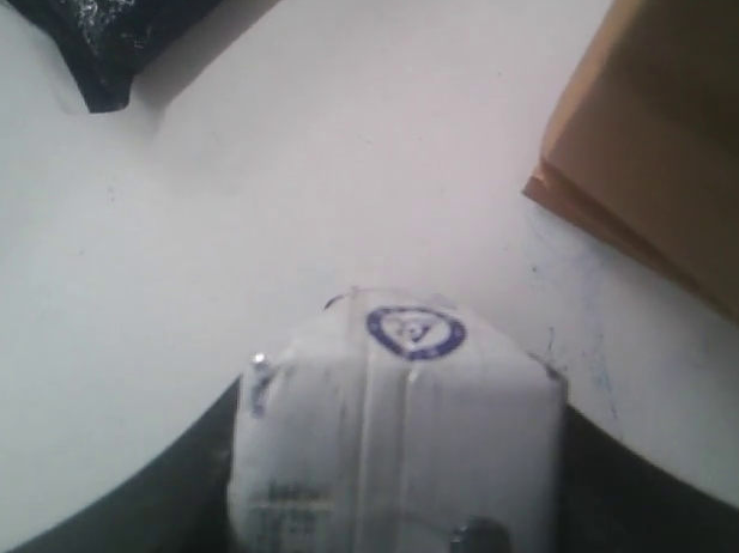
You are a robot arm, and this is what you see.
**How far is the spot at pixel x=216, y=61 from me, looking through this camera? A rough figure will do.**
Roughly 18 centimetres

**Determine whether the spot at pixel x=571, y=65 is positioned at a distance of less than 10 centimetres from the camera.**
No

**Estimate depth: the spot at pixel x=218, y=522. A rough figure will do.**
Roughly 8 centimetres

